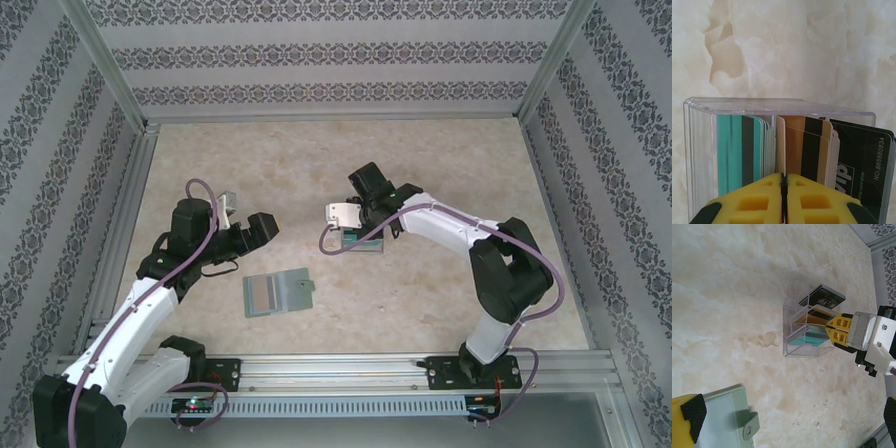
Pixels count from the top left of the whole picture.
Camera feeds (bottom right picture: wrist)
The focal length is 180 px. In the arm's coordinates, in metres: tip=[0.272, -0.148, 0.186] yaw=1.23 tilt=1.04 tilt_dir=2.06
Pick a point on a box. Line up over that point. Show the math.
Box: at (792, 348)
Where the gripper would land: (679, 390)
Gap right in the image: about 0.183 m
Gap up in the image: about 0.074 m
Image right, in the arm's axes = (cos(yaw), sin(yaw)) = (cos(1.23), sin(1.23)) = (0.334, 0.942)
Image up, in the arm's axes = (-sin(yaw), cos(yaw)) = (-0.942, 0.334)
Move = gap right * image right + gap up * image up = 0.183 * (0.334, 0.942) + 0.074 * (-0.942, 0.334) = (-0.009, 0.197) m
New position = tip + move = (0.272, -0.148) + (-0.009, 0.197) = (0.263, 0.049) m
Length of the move = sqrt((-0.009)^2 + 0.197^2) = 0.197 m
Lined up to begin with (within 0.02 m)? 0.197 >= 0.02, so no
